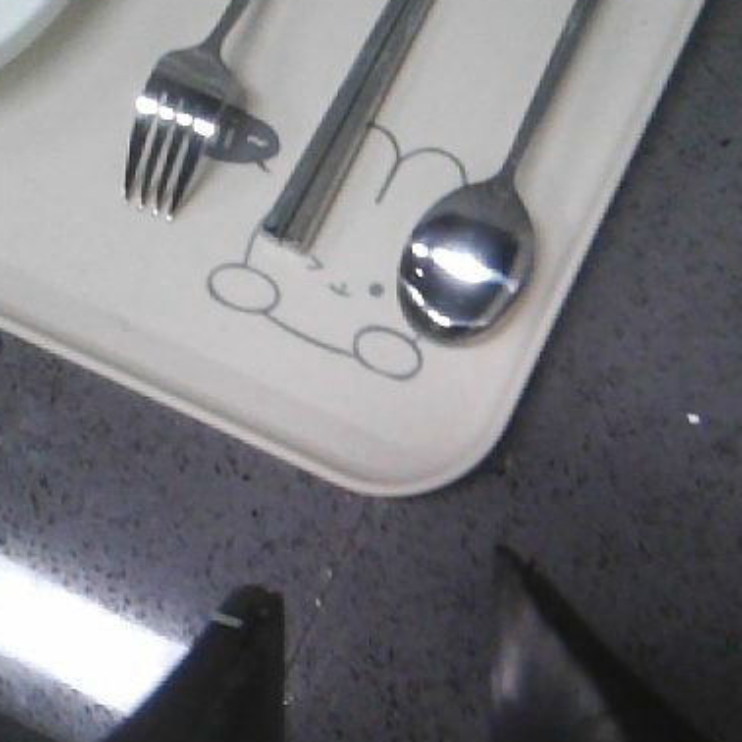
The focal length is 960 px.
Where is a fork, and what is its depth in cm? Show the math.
Position in the image: (191, 91)
Endpoints: (174, 51), (243, 93)
Size in the image = √((243 - 174)² + (93 - 51)²) = 81 px
Actual size ≈ 2.3 cm
Distance from the camera = focal length × actual size / size in the image = 960 × 2.3 / 81 = 27.3 cm
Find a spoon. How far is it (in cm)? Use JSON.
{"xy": [466, 267], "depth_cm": 27.5}
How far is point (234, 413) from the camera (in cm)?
27.2
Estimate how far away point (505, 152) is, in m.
0.292
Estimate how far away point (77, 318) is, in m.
0.283
